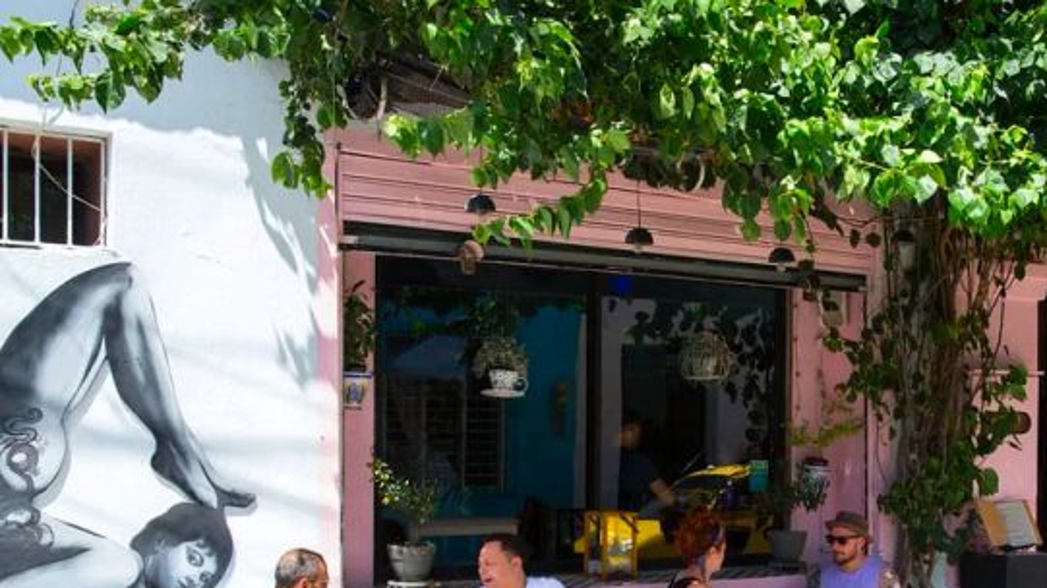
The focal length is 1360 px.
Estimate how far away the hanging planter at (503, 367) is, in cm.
704.3
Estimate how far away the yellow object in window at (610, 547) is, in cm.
729.3
